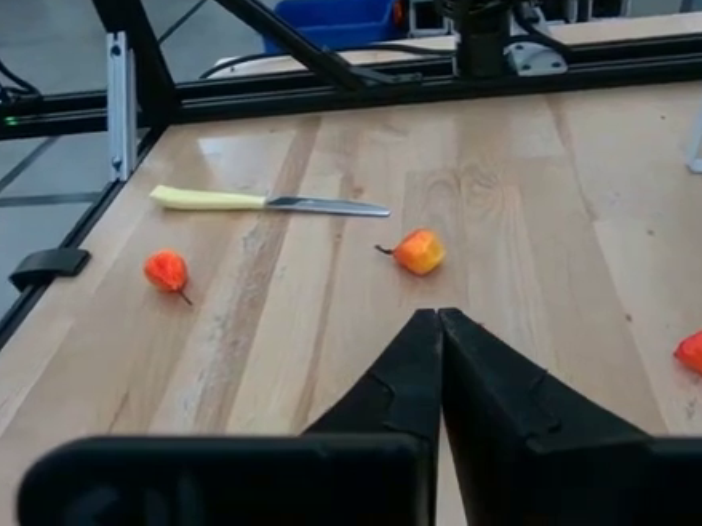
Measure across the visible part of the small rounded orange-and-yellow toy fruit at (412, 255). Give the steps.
Real span ≈ 2.7 cm
Opposite edges: (405, 237), (421, 274)
Span in pixels = √((421 - 405)² + (274 - 237)²) = 40 px
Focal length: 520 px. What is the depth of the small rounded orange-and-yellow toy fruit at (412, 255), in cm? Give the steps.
Depth = focal length · real span / span in pixels = 520 · 2.7 / 40 = 35.1 cm
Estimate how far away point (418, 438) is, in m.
0.06
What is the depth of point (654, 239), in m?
0.36
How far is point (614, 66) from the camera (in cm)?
52.5
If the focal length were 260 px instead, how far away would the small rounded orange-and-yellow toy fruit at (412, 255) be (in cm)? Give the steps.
Depth = focal length · real span / span in pixels = 260 · 2.7 / 40 = 17.6 cm
